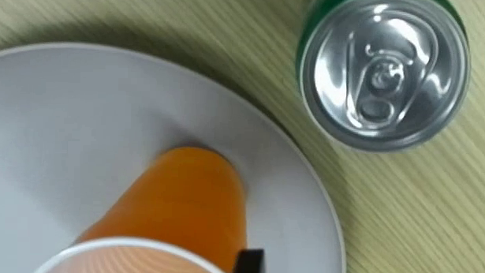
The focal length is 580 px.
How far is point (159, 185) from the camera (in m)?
0.25
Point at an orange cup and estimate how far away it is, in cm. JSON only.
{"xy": [144, 267], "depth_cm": 28.7}
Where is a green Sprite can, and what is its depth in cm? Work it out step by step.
Position in the image: (382, 50)
Endpoints: (299, 43), (467, 43)
Size in the image = 467 − 299 = 168 px
Physical size ≈ 5.2 cm
Distance = focal length × physical size ÷ size in the image = 580 × 5.2 ÷ 168 = 18.0 cm
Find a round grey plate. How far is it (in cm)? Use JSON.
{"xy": [39, 129], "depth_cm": 30.5}
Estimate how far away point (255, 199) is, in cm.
32.5
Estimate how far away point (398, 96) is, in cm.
18.6
